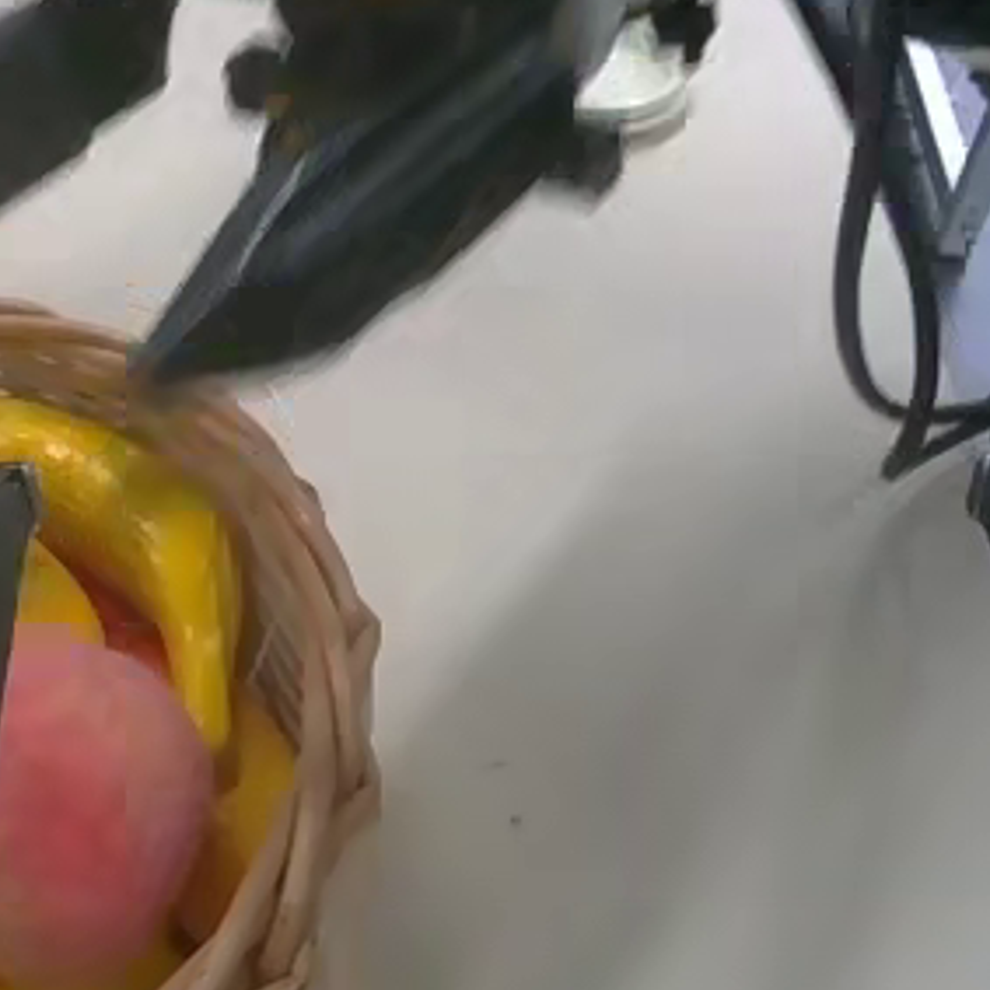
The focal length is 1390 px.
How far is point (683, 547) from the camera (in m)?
0.376
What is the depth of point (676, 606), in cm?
36.1
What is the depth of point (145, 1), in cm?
23.3
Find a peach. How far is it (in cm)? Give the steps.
Location: (96, 809)
Edges: (68, 988), (123, 657)
Apparent span = sqrt((123 - 68)**2 + (988 - 657)**2) = 336 px
Physical span ~ 5.5 cm
Depth = focal length * physical span / apparent span = 1390 * 5.5 / 336 = 22.8 cm
